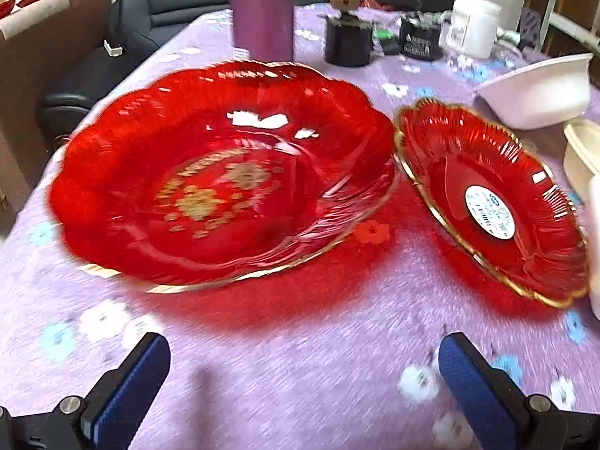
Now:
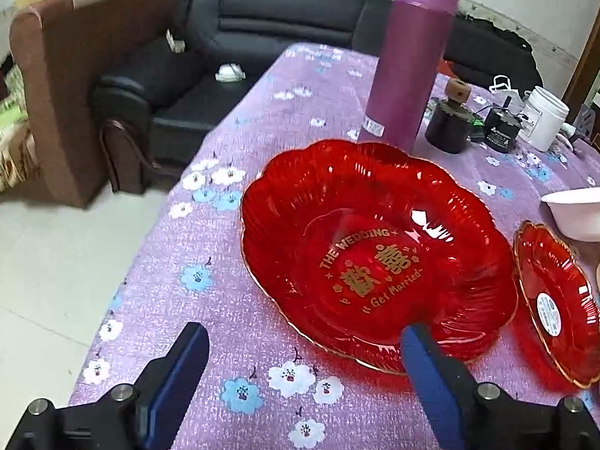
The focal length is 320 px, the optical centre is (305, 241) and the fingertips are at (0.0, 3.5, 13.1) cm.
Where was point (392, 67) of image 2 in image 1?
out of view
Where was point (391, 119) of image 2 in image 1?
[253, 39]
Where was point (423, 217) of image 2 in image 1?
[285, 121]
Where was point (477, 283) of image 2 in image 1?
[350, 177]
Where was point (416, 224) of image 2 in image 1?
[278, 132]
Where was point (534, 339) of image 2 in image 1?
[452, 243]
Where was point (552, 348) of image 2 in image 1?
[494, 254]
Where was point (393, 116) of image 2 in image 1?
[255, 36]
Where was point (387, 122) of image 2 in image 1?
[250, 43]
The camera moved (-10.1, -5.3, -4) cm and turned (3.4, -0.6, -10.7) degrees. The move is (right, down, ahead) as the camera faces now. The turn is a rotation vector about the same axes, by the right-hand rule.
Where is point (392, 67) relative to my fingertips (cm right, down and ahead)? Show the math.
Same point in image 1: out of view, so can't triangulate
Depth by eye: about 27.2 cm
Right of the camera: about 8.6 cm
Down from the camera: about -17.2 cm
Offset = (right, down, depth) - fingertips = (8.6, -17.2, 27.2) - (0.0, 3.5, 13.1) = (8.6, -20.7, 14.1) cm
Between the fingers? no
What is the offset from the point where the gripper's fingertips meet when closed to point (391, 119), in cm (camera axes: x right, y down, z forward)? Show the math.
Same point in image 1: (253, 39)
Lens distortion: too large to triangulate
Depth by eye: about 30.5 cm
Right of the camera: about 9.0 cm
Down from the camera: about -12.6 cm
Offset = (right, down, depth) - fingertips = (9.0, -12.6, 30.5) - (0.0, 3.5, 13.1) = (9.0, -16.1, 17.4) cm
Between the fingers? no
